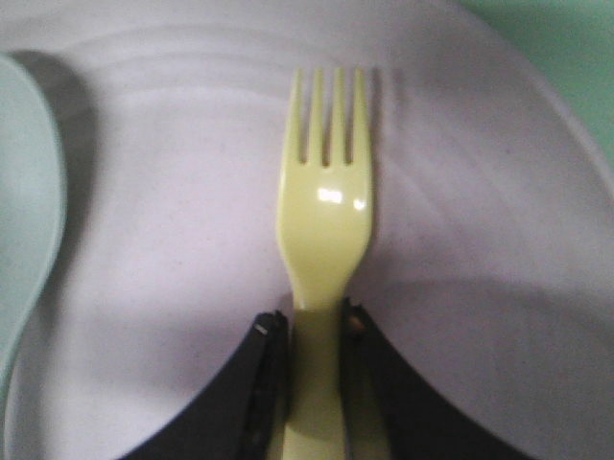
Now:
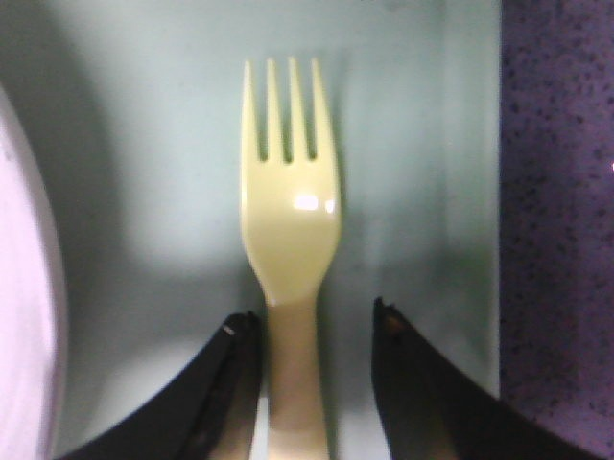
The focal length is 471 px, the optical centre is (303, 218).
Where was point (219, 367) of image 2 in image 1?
on the gripper
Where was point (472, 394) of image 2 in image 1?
on the gripper
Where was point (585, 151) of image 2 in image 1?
out of view
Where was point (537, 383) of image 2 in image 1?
out of view
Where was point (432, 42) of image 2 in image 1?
out of view
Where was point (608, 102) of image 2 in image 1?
out of view
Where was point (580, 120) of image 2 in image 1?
out of view
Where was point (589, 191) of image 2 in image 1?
out of view
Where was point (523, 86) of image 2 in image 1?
out of view
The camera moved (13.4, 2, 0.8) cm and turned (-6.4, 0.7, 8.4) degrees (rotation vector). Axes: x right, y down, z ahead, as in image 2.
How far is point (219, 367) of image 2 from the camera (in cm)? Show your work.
Same point in image 1: it moves with the camera, so can't triangulate
Estimated depth ~ 8.7 cm
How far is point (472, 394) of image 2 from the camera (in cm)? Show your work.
Same point in image 1: it moves with the camera, so can't triangulate
Estimated depth ~ 7.6 cm
